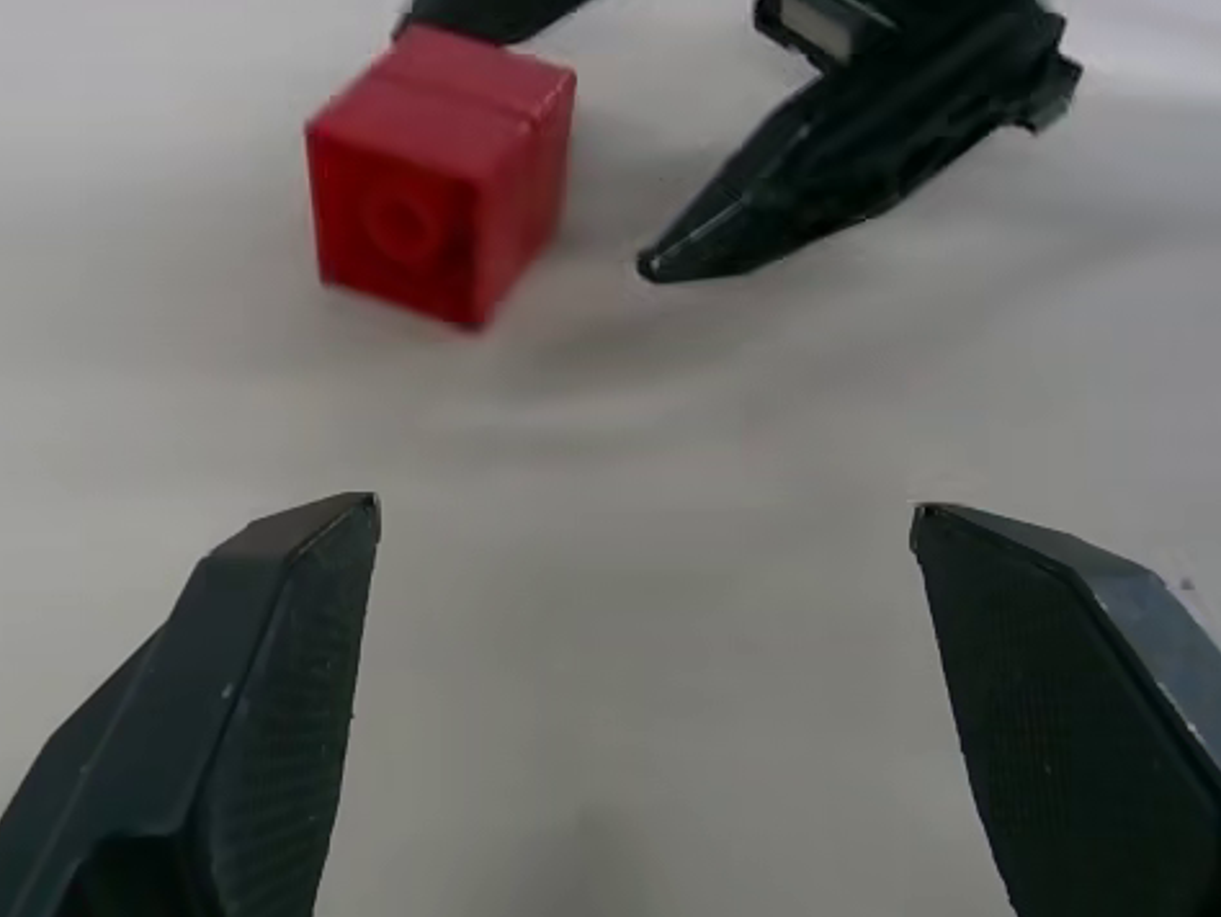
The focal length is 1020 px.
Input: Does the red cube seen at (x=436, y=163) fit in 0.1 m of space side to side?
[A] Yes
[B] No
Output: [A] Yes
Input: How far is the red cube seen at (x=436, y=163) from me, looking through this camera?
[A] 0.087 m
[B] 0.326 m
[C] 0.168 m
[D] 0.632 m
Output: [C] 0.168 m
